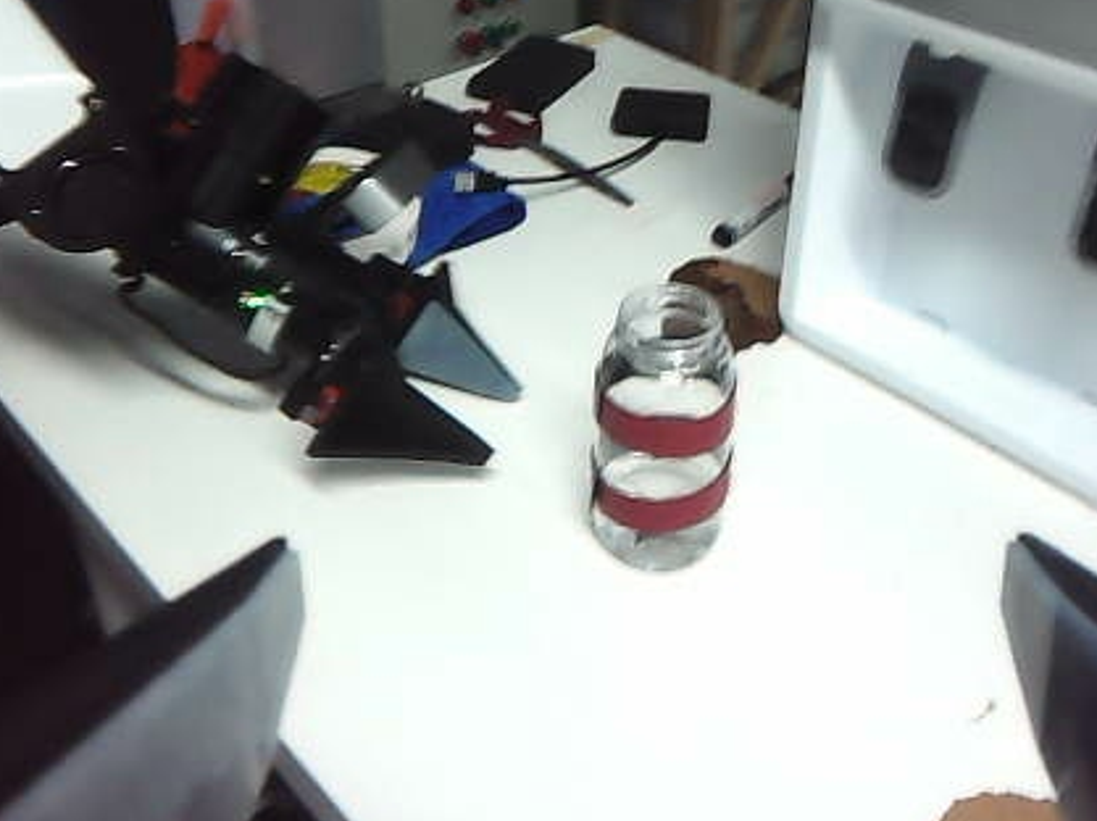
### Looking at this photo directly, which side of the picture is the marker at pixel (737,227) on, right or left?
right

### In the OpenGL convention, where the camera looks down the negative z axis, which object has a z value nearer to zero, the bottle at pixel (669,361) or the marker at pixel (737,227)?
the bottle

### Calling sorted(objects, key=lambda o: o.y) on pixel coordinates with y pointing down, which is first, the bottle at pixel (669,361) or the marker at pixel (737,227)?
the marker

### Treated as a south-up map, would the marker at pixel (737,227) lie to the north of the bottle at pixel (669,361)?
no

